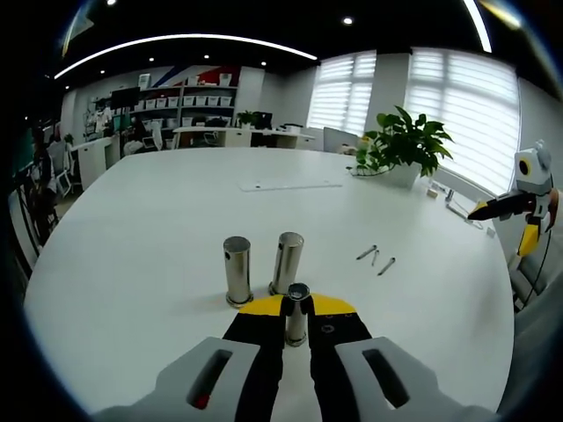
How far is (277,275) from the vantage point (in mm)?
157

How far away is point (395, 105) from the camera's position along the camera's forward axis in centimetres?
209.4

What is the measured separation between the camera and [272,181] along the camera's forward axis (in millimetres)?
460

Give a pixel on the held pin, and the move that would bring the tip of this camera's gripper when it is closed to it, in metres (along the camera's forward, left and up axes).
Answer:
(298,309), offset (-0.011, 0.001, 0.000)

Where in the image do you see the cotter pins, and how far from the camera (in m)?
(387, 265), 0.230 m

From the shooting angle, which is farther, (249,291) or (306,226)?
(306,226)

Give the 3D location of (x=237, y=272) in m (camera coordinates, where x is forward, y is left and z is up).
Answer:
(0.131, 0.043, -0.043)

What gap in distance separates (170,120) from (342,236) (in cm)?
507.1

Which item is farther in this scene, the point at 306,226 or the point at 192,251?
the point at 306,226

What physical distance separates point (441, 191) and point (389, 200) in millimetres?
879

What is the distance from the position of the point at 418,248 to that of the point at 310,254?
8.43 inches

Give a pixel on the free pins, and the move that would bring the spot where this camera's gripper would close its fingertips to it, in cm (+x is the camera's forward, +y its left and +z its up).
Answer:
[288, 262], offset (3.1, 0.8, 2.1)

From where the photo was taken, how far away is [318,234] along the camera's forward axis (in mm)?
279

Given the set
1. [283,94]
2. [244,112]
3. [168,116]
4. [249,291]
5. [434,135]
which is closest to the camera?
[249,291]

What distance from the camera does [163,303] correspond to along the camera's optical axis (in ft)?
0.41

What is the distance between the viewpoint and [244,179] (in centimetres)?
44.7

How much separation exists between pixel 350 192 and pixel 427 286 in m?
0.33

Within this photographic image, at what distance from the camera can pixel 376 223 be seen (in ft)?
1.14

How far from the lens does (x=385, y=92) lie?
7.114ft

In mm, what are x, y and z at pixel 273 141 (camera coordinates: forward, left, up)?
(3621, 432, 1502)
